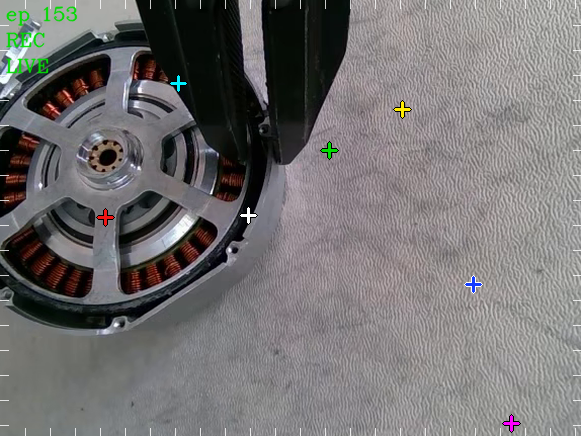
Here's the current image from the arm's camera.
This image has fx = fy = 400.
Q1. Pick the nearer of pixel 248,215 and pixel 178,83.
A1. pixel 178,83

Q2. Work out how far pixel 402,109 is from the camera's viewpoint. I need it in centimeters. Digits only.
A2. 12.4

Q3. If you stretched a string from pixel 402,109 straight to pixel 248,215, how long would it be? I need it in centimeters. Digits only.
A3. 6.3

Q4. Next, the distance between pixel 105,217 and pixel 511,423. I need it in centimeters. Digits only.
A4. 11.4

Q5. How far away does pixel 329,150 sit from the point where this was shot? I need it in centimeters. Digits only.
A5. 12.9

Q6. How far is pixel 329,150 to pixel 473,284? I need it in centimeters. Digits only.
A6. 5.9

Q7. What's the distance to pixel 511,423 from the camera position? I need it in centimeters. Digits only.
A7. 10.1

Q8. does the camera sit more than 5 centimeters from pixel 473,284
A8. Yes.

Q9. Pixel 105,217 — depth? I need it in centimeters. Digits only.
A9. 9.6

